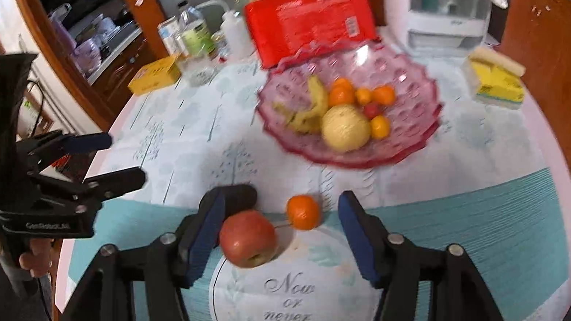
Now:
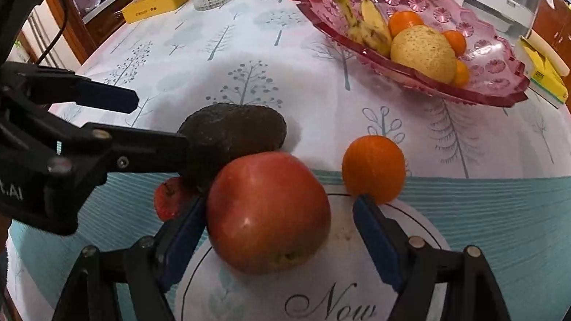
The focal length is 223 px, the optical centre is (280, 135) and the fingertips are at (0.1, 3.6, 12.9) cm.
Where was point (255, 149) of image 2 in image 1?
[241, 208]
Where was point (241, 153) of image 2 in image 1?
[233, 211]
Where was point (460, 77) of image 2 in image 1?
[379, 132]
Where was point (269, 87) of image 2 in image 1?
[249, 161]
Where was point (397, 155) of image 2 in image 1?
[311, 205]
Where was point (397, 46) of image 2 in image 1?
[323, 126]
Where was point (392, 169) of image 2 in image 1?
[309, 213]
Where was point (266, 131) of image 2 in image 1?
[245, 198]
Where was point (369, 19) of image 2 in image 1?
[312, 96]
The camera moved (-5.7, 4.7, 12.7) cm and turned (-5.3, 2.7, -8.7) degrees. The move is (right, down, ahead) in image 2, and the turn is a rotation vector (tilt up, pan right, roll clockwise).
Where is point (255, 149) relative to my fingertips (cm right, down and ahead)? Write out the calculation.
Match in image 1: (241, 208)
Lens distortion: too large to triangulate
Depth by eye ≈ 13.5 cm
Right of the camera = (x − centre x) × depth / focal length = (255 − 280) × 13.5 / 223 = -1.5 cm
Down from the camera = (y − centre y) × depth / focal length = (149 − 135) × 13.5 / 223 = 0.8 cm
Offset = (right, down, depth) − fingertips = (-1.5, 0.8, 13.5) − (0.1, 3.6, 12.9) = (-1.6, -2.8, 0.6) cm
Would the fingertips close on that exact spot? no
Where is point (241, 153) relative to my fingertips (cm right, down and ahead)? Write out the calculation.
Match in image 1: (233, 211)
Lens distortion: too large to triangulate
Depth by eye ≈ 13.1 cm
Right of the camera = (x − centre x) × depth / focal length = (241 − 280) × 13.1 / 223 = -2.3 cm
Down from the camera = (y − centre y) × depth / focal length = (153 − 135) × 13.1 / 223 = 1.1 cm
Offset = (right, down, depth) − fingertips = (-2.3, 1.1, 13.1) − (0.1, 3.6, 12.9) = (-2.4, -2.5, 0.2) cm
Would the fingertips close on that exact spot? no
